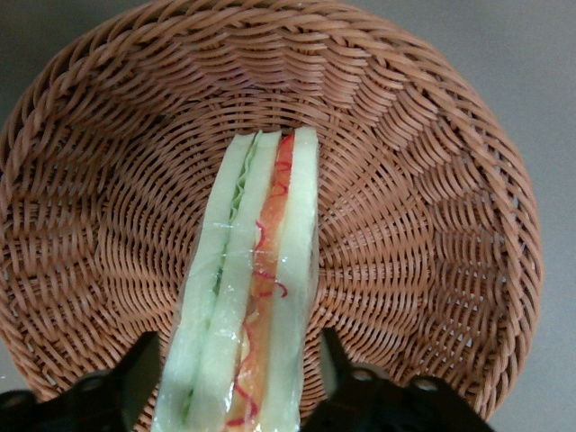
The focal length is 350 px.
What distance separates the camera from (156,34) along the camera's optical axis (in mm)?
153

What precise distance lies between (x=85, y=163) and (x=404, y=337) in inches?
8.69

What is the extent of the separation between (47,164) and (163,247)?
7.7 cm

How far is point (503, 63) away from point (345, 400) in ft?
0.645

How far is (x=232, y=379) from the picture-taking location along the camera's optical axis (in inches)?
4.94

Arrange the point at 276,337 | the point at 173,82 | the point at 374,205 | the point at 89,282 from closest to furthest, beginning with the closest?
the point at 276,337 < the point at 173,82 < the point at 374,205 < the point at 89,282

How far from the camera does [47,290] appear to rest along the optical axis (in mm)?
209

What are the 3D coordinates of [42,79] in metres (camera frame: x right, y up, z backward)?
(-0.114, 0.065, -0.160)

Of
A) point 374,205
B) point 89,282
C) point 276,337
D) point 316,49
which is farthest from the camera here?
point 89,282

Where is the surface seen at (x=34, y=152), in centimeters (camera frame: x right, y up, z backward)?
(-13.2, 3.5, -17.8)

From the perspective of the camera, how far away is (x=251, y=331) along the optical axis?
0.132 m

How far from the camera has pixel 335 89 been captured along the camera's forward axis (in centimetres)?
17.7

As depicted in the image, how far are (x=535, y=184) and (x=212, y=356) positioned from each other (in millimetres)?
205

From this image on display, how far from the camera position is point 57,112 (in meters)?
0.172

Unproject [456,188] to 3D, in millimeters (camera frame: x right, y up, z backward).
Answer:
(87, 17, -181)

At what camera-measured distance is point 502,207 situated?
0.166 m

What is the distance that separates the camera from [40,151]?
7.06 inches

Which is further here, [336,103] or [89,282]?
[89,282]

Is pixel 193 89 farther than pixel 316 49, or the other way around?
pixel 193 89

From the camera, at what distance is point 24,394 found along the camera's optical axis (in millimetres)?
108

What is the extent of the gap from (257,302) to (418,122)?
0.116 metres

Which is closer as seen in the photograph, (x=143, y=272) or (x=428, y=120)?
(x=428, y=120)

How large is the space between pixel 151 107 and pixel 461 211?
0.584ft
